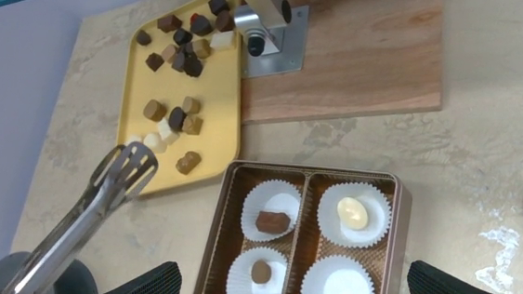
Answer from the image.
Considering only the image's vertical axis, the way the wooden board near x=371, y=73 lies from the metal stand near x=269, y=23 is down.
With the metal stand near x=269, y=23 as the reference, the wooden board near x=371, y=73 lies to the right in the picture.
